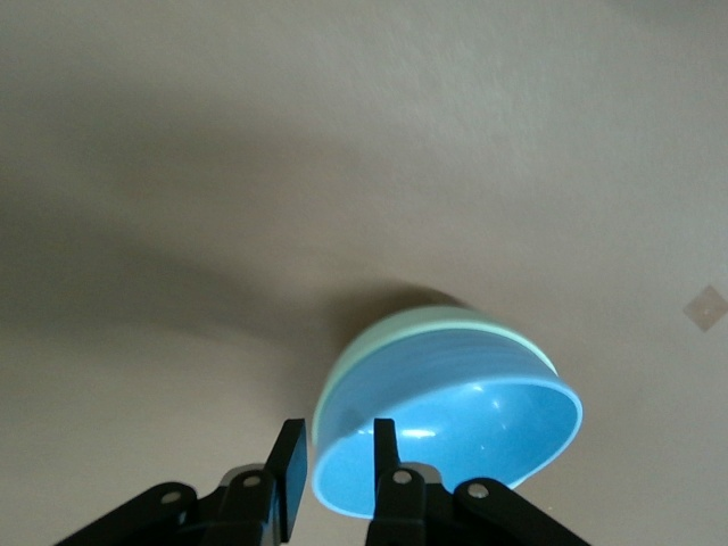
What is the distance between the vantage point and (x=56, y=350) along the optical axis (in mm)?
253

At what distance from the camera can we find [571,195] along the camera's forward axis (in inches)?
10.02

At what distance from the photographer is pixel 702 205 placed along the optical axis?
26.7 centimetres

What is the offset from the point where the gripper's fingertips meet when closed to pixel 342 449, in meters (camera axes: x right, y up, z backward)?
(0.000, -0.009, -0.017)

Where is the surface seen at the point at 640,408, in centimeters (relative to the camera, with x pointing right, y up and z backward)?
(20.4, -9.8, -32.6)

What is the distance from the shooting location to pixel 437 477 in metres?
0.124

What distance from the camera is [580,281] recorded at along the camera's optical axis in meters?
0.277

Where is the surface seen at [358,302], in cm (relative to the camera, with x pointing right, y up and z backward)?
(-0.5, -1.4, -26.5)

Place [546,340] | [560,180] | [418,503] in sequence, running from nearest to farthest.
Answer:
[418,503]
[560,180]
[546,340]

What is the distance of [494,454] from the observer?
237mm

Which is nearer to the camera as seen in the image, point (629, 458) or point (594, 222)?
point (594, 222)

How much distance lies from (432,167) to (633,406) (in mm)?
240

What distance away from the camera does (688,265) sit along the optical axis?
0.283m

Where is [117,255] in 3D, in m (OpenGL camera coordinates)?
(-0.135, 0.012, -0.236)

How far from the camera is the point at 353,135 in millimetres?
227

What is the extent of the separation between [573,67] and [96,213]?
0.259m

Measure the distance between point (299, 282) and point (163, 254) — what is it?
0.248ft

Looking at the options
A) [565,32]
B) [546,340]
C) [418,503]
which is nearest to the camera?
[418,503]

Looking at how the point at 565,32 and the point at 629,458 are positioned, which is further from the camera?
the point at 629,458

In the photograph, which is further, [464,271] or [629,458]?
[629,458]

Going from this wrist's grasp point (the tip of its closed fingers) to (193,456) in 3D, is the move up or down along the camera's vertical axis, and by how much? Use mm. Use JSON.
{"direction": "down", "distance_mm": 58}

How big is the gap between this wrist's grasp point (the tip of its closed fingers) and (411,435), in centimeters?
10.7

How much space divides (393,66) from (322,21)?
0.039 metres

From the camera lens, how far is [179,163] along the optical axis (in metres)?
0.222

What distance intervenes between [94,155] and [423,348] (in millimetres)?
186

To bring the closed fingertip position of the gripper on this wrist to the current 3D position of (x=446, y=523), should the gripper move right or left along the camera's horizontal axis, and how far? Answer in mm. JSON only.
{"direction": "right", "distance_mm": 29}

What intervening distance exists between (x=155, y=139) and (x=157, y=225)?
0.146 ft
